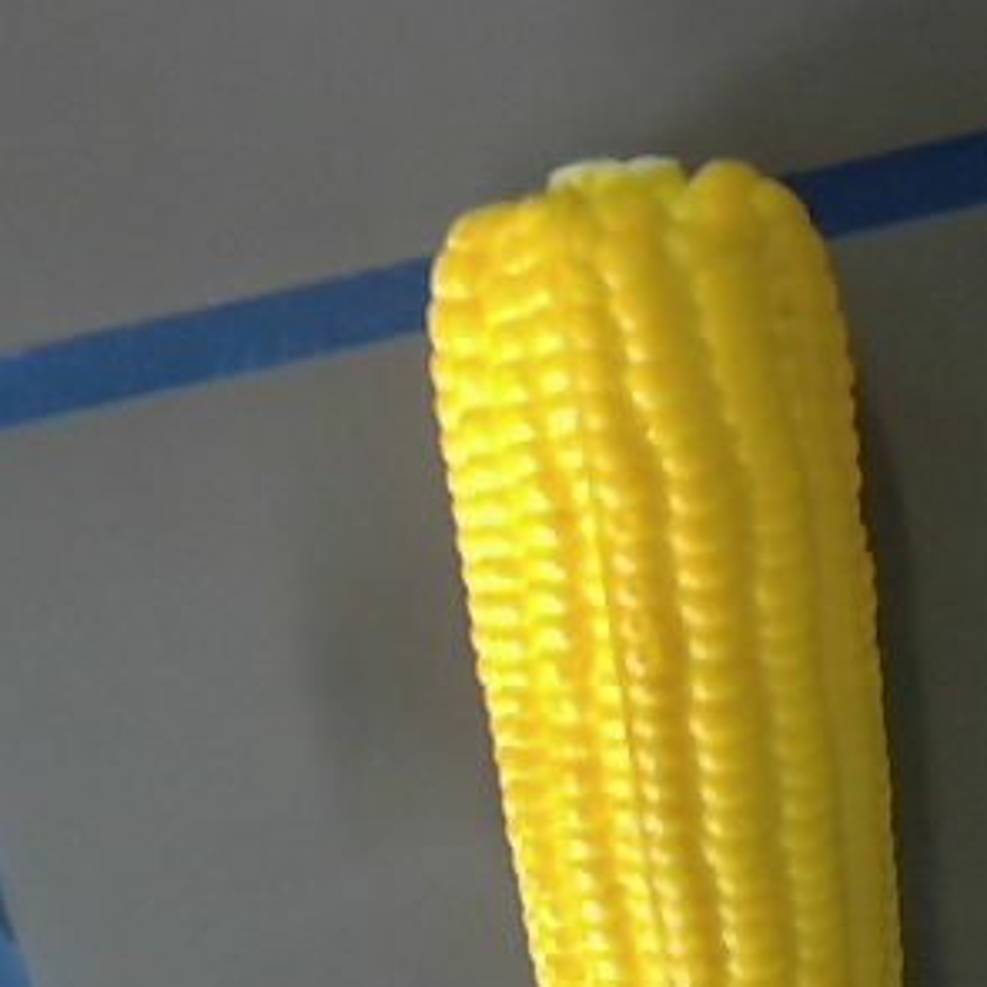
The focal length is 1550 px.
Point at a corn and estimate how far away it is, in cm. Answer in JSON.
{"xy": [640, 366], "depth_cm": 18.1}
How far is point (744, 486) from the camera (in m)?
0.19
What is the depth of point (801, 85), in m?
0.22
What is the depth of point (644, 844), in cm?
19.1
